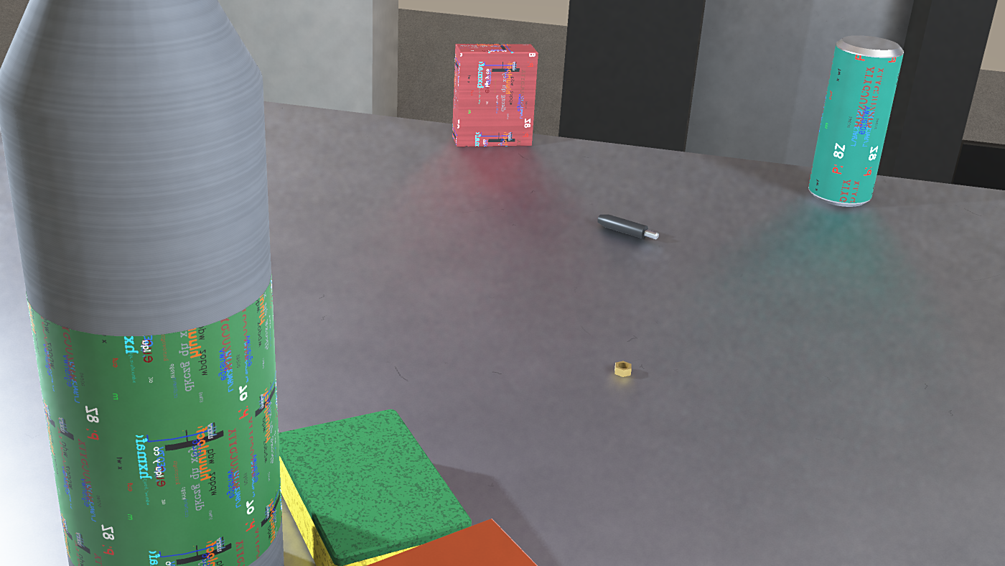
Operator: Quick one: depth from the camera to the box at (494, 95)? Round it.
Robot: Around 100 cm
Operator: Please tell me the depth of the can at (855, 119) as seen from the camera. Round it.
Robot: Around 90 cm
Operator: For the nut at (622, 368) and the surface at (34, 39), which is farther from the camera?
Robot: The nut at (622, 368)
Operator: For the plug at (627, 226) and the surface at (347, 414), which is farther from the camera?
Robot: The plug at (627, 226)
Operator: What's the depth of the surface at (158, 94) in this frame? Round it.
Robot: Around 35 cm
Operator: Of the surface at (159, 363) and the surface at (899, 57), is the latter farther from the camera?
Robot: Yes
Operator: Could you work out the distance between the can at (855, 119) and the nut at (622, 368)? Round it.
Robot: Around 36 cm
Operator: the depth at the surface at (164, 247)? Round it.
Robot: Around 37 cm
